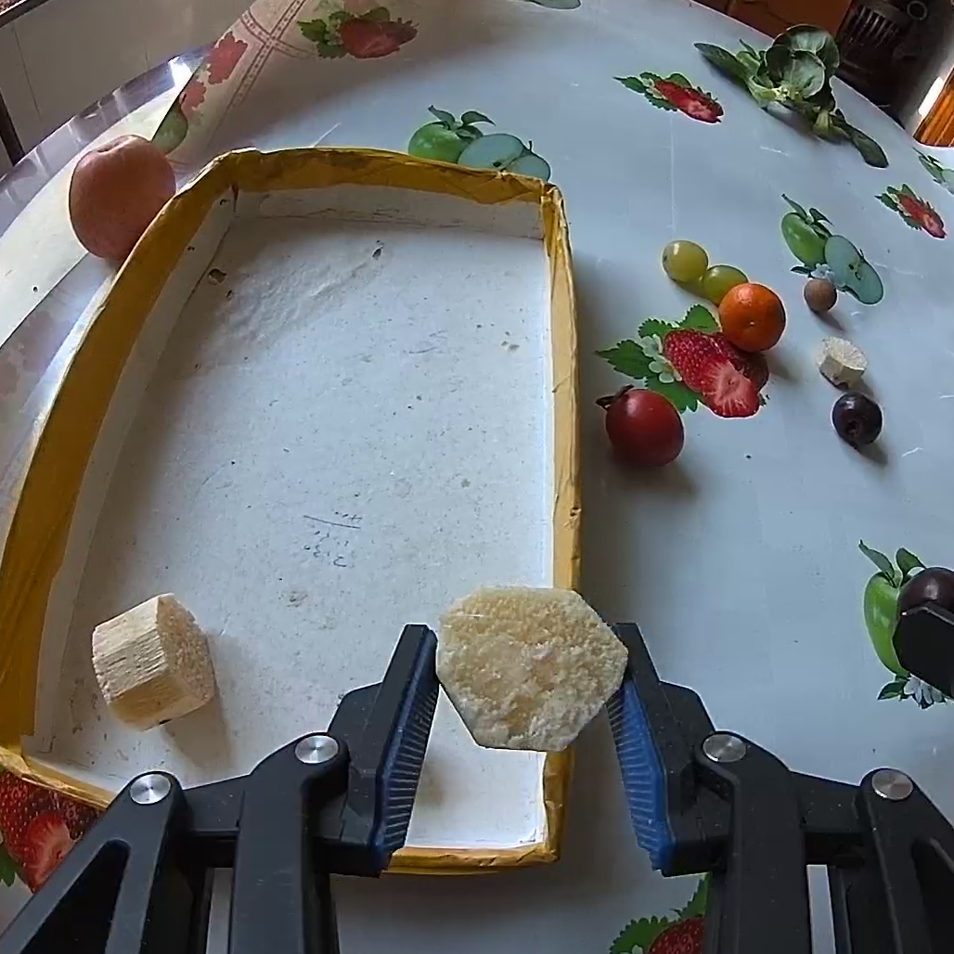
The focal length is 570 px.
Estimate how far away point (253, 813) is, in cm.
6.3
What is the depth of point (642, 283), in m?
0.295
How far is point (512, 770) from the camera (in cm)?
17.1
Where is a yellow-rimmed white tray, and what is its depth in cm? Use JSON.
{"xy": [312, 422], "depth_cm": 22.3}
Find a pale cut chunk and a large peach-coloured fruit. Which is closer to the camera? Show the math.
Pale cut chunk: pixel (528, 661), depth ≈ 9.9 cm
Large peach-coloured fruit: pixel (121, 187), depth ≈ 22.2 cm
Comparison: 9.9 < 22.2
Closer: pale cut chunk
